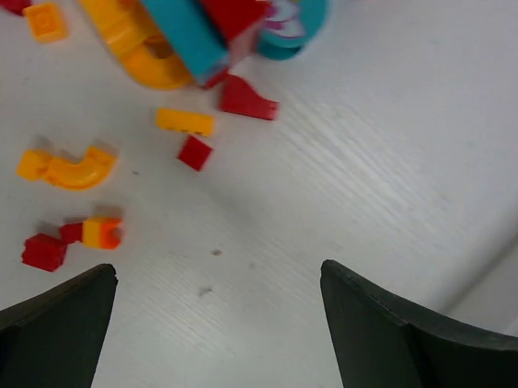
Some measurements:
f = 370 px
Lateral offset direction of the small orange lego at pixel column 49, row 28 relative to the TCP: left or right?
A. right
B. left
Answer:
B
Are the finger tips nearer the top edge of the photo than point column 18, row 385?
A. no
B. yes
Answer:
B
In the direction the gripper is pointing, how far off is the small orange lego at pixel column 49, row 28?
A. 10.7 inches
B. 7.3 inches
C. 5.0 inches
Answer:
C
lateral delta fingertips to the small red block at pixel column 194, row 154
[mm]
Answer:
Left by 15 millimetres.
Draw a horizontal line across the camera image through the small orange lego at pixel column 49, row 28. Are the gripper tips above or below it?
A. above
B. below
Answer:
B
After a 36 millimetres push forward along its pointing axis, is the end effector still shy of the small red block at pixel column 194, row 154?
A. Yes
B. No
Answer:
A
